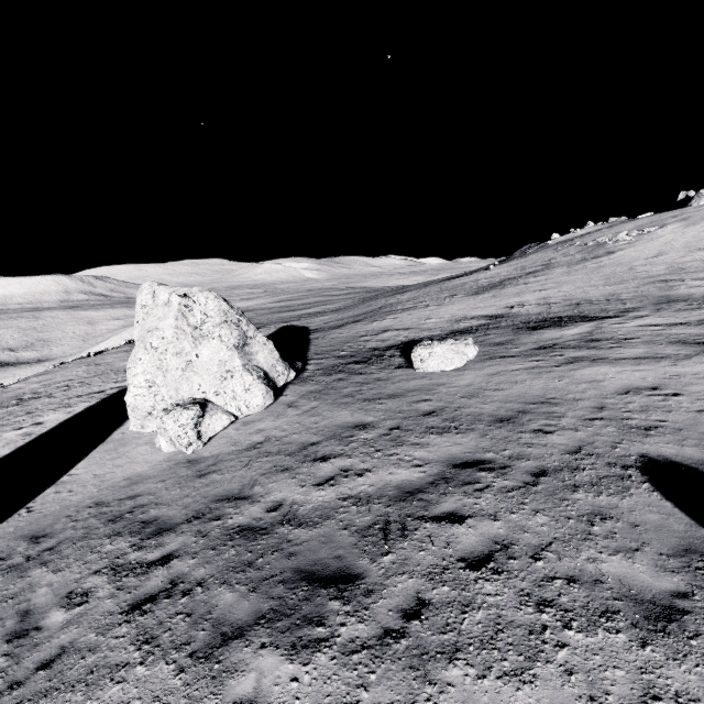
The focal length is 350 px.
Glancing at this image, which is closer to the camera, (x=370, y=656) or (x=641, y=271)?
(x=370, y=656)

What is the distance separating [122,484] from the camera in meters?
11.6

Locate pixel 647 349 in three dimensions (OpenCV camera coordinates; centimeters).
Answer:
(1152, -11, 1373)

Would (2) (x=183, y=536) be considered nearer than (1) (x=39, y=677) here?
No

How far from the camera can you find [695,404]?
9.34m

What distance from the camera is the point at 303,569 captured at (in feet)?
19.7

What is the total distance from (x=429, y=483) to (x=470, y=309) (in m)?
22.3

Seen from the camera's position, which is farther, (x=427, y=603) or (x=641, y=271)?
(x=641, y=271)

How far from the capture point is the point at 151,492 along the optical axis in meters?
10.4

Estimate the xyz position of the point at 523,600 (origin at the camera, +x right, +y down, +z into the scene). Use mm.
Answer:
(2352, 3411, 4840)

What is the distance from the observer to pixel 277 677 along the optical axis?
4340 mm

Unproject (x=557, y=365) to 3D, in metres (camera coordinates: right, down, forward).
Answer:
(7.89, 0.53, 13.53)

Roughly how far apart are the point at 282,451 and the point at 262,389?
12.1ft

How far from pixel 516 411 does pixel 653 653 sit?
6.73 meters

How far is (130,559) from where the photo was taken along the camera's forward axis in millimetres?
7555

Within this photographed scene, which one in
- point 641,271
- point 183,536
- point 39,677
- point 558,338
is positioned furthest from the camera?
point 641,271

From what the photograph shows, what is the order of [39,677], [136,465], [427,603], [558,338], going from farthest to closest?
[558,338], [136,465], [39,677], [427,603]

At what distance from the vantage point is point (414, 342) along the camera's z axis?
21.6 metres

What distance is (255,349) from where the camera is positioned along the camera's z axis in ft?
50.3

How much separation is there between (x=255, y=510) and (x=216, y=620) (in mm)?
2782

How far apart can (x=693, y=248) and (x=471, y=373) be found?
33642mm

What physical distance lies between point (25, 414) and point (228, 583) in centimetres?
2700

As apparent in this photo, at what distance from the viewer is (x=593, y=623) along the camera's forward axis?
4.43 meters
